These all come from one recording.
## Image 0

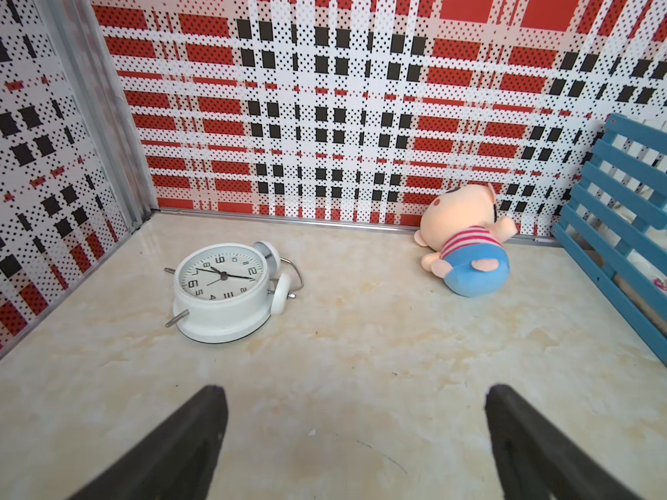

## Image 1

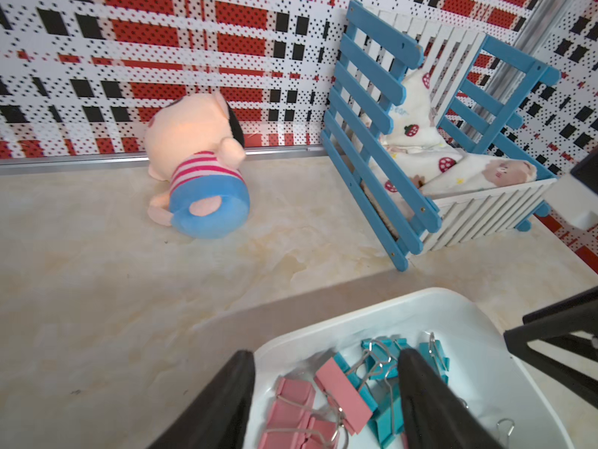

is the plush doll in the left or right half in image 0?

right

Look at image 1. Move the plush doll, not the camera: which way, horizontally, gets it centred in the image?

right

